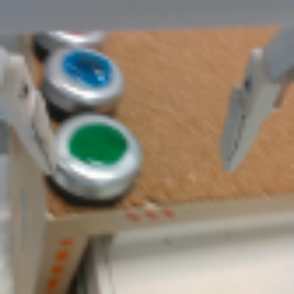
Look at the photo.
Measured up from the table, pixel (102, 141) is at 0.037 m.
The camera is 0.240 m above the table.
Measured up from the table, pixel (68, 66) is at 0.041 m.
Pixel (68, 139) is 0.037 m above the table.
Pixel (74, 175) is 0.032 m above the table.
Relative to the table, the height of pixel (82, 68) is 0.040 m.
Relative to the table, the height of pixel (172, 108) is 0.000 m.
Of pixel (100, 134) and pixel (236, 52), pixel (236, 52) is lower.
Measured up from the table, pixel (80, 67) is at 0.040 m.
